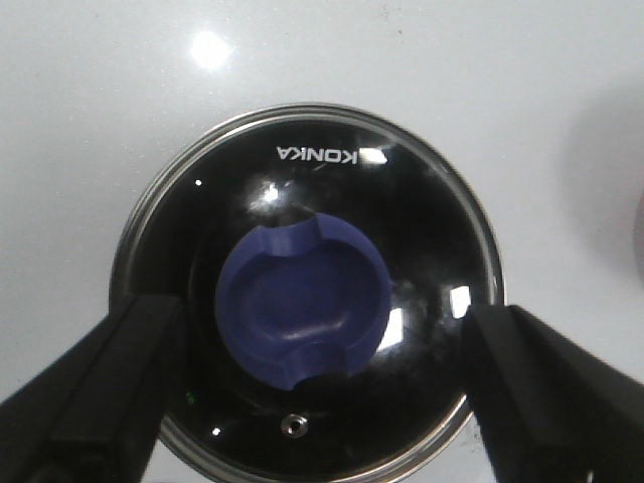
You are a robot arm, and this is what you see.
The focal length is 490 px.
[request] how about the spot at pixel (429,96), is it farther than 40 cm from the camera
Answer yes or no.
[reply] no
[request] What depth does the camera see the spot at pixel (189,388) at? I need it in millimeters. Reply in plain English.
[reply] The z-distance from the camera to the spot at pixel (189,388) is 212 mm.
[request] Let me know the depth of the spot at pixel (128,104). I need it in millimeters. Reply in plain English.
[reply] The spot at pixel (128,104) has a depth from the camera of 318 mm.
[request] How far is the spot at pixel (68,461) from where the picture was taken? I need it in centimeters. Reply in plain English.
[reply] The depth of the spot at pixel (68,461) is 6.8 cm.
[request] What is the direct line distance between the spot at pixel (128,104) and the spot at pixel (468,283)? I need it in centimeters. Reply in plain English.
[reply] Taking depth into account, the spot at pixel (128,104) and the spot at pixel (468,283) are 23.7 cm apart.
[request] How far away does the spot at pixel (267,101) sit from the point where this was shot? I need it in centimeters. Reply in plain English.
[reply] From the lens, the spot at pixel (267,101) is about 31.7 cm away.
